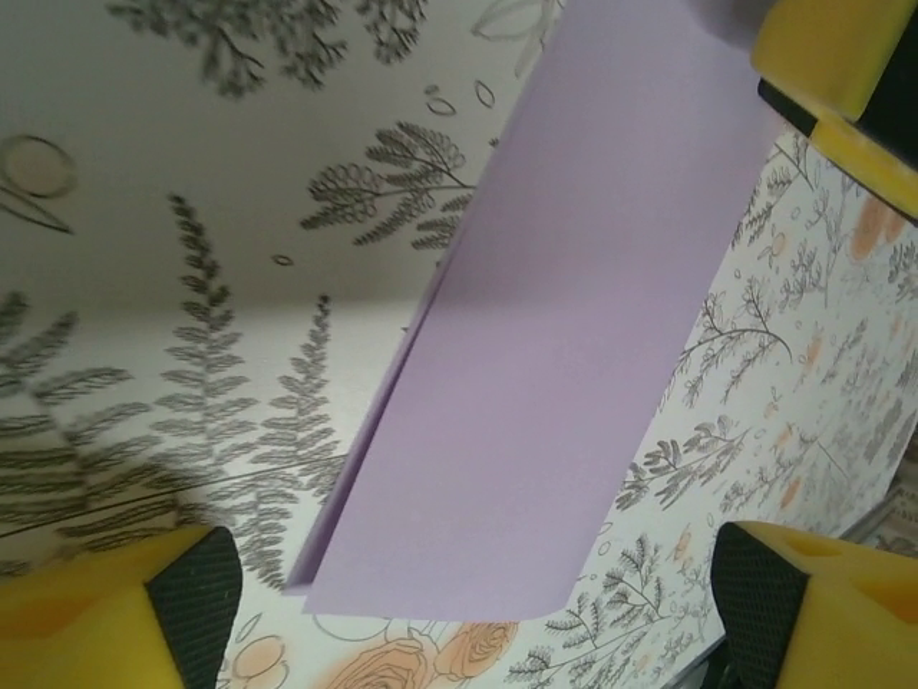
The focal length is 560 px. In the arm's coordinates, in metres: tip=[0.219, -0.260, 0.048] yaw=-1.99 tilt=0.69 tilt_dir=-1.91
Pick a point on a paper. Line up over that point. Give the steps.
Paper: at (574, 359)
Going straight down, the gripper lands at: (371, 462)
Offset right in the picture ≈ 0.062 m
Offset up in the picture ≈ 0.005 m
Picture right, in the arm's axes = (cos(yaw), sin(yaw)) = (cos(-1.99), sin(-1.99)) = (-0.407, -0.913)
Picture up, in the arm's axes = (-sin(yaw), cos(yaw)) = (0.913, -0.407)
Move = offset right × picture right + offset up × picture up = 0.062 × (-0.407, -0.913) + 0.005 × (0.913, -0.407) = (-0.021, -0.059) m
Target = tip + move = (0.219, -0.260) + (-0.021, -0.059) = (0.198, -0.319) m
Distance to move = √((-0.021)² + (-0.059)²) = 0.063 m
Lined up before moving (within 0.02 m)? 0.063 ≥ 0.02, so no
